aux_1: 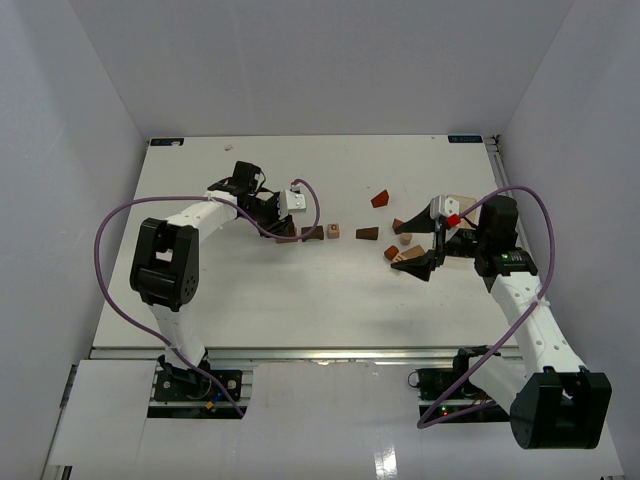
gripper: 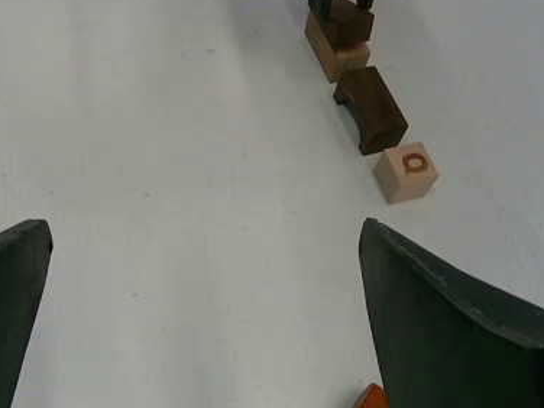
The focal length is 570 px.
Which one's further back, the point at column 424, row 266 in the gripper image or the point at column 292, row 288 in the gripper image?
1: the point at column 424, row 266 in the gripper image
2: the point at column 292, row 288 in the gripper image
2

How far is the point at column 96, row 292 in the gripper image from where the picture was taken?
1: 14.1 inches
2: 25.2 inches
1

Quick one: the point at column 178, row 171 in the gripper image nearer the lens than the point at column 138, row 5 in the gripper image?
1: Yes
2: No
1

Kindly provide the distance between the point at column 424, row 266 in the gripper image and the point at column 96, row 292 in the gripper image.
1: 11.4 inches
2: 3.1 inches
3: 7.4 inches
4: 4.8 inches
1

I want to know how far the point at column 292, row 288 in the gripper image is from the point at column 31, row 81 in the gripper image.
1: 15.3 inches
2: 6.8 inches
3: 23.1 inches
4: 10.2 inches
4

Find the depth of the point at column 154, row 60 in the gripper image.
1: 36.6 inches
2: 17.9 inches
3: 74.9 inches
2

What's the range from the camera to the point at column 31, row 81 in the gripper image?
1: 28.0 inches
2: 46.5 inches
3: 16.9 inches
3

